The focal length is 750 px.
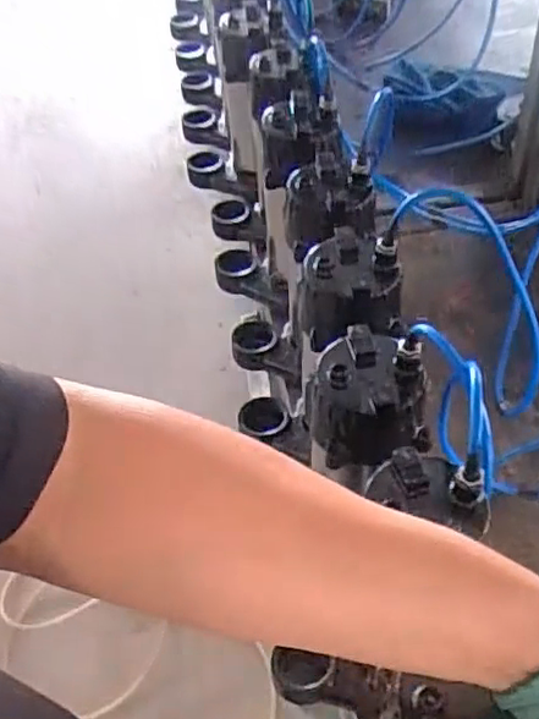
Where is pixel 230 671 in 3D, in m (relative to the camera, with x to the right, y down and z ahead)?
(-0.075, 0.624, 1.444)

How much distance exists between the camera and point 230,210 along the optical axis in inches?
45.72

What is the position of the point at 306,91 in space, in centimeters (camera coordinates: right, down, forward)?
(4.7, -30.6, 90.6)

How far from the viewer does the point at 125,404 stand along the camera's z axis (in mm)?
351

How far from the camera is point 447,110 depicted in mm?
1327

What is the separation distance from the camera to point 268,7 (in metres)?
1.04

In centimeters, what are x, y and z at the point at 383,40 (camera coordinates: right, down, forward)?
(24.3, -64.9, 161.0)

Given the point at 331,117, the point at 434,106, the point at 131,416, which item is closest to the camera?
the point at 131,416

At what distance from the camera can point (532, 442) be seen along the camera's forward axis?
2.587 feet

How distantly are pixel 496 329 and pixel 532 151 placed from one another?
32.8 centimetres

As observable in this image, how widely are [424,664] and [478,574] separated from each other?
5.4cm

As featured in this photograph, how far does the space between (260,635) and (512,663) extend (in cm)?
11.6

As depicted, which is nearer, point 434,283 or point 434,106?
point 434,283

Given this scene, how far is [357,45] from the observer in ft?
5.47

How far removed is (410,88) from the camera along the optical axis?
1.33 meters

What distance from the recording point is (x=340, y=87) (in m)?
1.33

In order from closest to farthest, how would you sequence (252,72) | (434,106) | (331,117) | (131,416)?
(131,416)
(331,117)
(252,72)
(434,106)

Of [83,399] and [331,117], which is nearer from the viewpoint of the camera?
[83,399]

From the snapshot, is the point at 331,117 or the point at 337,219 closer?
the point at 337,219

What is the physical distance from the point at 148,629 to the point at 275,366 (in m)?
0.90

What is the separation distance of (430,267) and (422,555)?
0.81 meters

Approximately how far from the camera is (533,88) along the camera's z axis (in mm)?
1041

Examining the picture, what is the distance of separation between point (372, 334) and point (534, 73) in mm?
645
